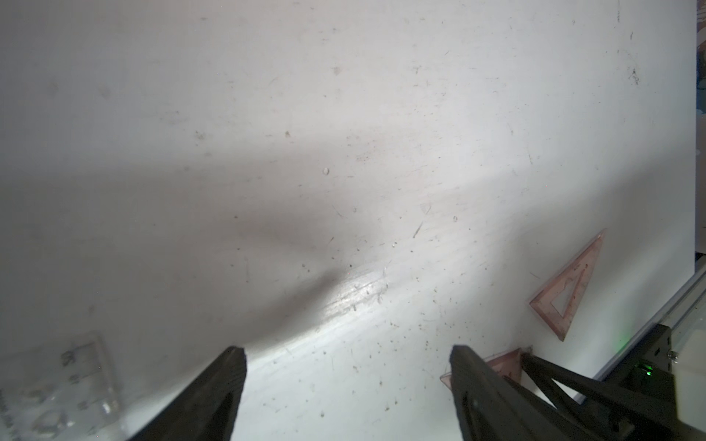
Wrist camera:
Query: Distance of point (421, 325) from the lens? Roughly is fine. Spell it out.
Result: sixteen centimetres
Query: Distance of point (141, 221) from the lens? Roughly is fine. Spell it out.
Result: ten centimetres
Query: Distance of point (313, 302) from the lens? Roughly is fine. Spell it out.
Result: thirteen centimetres
